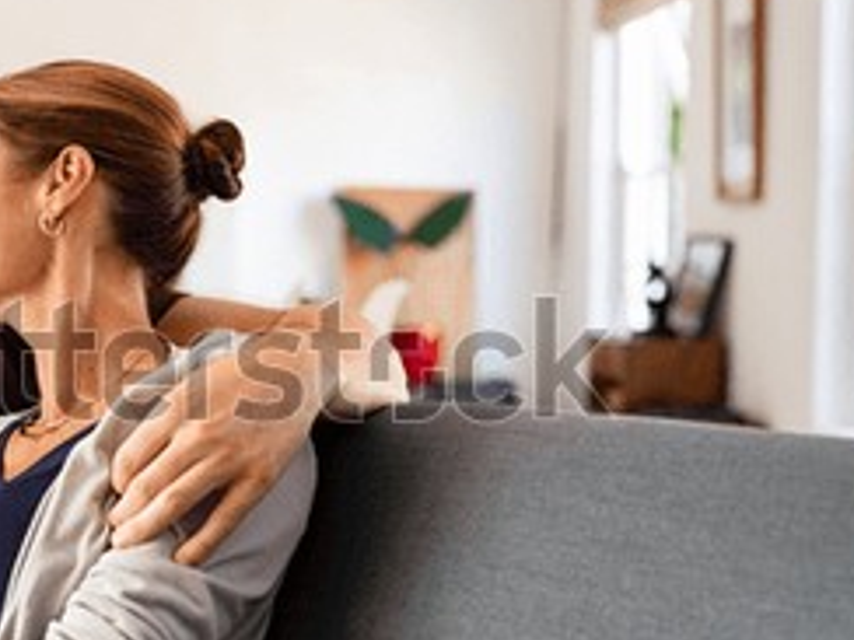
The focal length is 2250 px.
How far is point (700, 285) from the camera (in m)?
6.404
